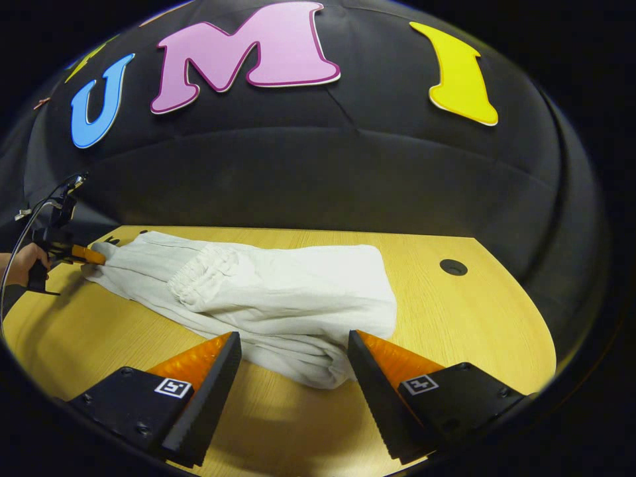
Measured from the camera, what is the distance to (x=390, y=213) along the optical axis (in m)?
0.406

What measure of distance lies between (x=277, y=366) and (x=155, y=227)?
0.556 m

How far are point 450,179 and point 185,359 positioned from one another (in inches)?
18.63

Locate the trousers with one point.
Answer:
(272, 298)

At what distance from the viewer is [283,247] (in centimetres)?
39.8

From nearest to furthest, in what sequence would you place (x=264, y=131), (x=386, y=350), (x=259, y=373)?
(x=386, y=350) → (x=259, y=373) → (x=264, y=131)

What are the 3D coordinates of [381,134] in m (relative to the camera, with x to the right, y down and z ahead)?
(0.114, -0.200, 0.311)

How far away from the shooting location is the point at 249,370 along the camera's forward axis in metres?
0.160

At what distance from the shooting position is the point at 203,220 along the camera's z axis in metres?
0.462

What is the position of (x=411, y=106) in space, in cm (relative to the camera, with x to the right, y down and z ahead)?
(17.2, -25.3, 27.2)

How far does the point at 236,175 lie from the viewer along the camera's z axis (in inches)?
14.88

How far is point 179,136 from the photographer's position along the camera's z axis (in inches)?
12.31

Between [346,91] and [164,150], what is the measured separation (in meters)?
0.384

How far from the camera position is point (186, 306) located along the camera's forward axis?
0.210m

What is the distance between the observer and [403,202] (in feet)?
1.270

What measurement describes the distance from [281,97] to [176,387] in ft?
1.339

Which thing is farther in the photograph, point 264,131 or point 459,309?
point 264,131

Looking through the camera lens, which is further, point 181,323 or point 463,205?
point 463,205
